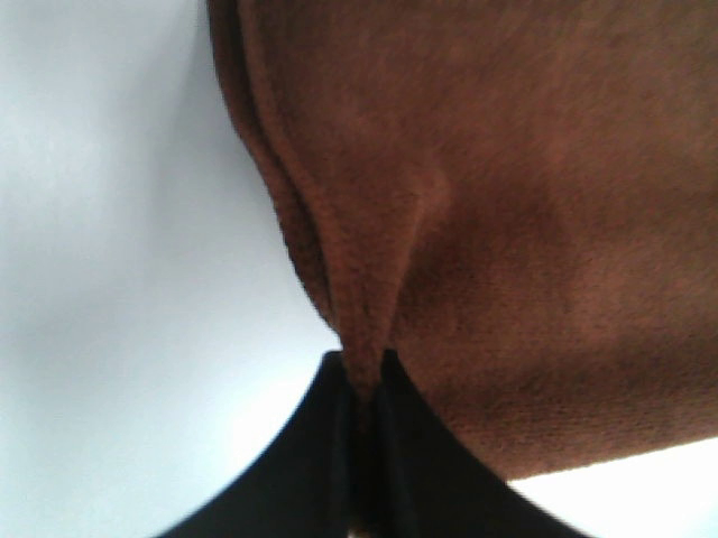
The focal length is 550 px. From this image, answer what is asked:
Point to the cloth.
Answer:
(494, 202)

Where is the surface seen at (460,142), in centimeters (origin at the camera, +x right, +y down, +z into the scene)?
(3.0, -2.9, 16.1)

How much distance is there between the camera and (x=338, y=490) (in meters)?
0.07

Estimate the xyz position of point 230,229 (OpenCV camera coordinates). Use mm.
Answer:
(-35, -4, 154)

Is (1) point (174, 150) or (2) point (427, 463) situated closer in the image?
(2) point (427, 463)

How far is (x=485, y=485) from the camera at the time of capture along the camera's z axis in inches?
2.75

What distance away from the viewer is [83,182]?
138 millimetres

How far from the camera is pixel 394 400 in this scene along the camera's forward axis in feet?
0.31

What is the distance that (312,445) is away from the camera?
3.16 inches

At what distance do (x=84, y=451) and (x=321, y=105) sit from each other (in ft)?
0.38

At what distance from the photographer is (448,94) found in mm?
159

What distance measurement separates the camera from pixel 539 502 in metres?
0.23

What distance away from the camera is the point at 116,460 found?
0.520 ft

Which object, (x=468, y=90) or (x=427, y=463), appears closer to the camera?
(x=427, y=463)

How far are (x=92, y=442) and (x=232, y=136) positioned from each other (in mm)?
93

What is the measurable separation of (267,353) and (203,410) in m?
0.03

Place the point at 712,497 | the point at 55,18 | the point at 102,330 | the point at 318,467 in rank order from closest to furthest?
1. the point at 318,467
2. the point at 55,18
3. the point at 102,330
4. the point at 712,497
